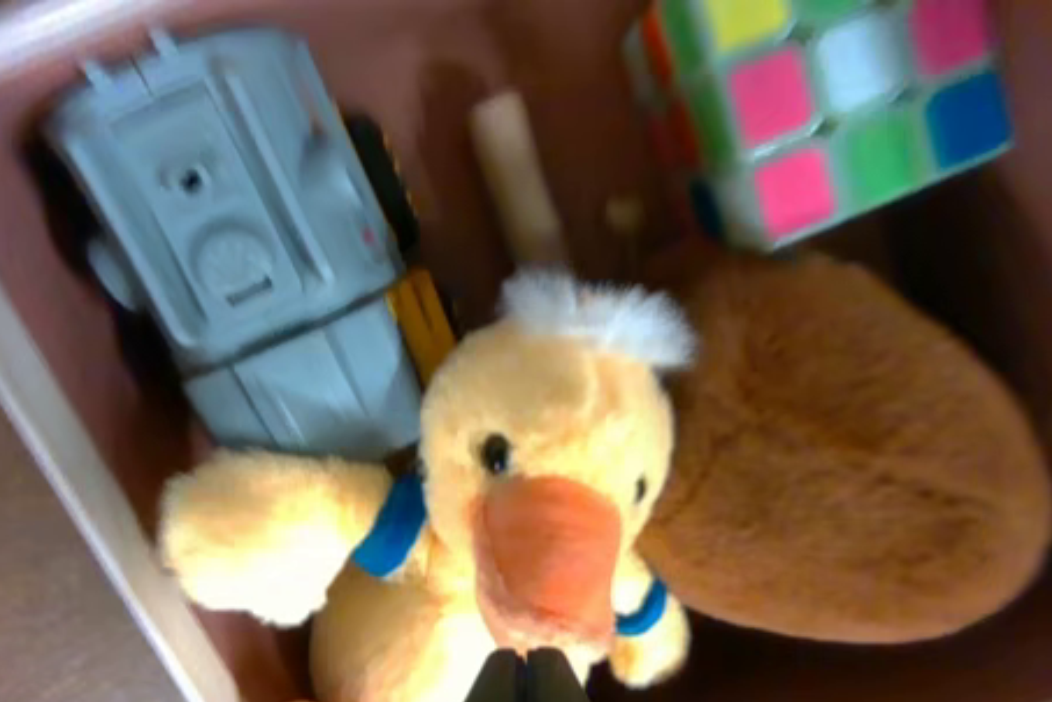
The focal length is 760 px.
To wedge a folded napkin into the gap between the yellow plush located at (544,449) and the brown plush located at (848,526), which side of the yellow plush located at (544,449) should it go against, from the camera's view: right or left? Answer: right
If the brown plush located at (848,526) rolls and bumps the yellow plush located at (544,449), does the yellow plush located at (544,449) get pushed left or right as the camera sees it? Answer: left
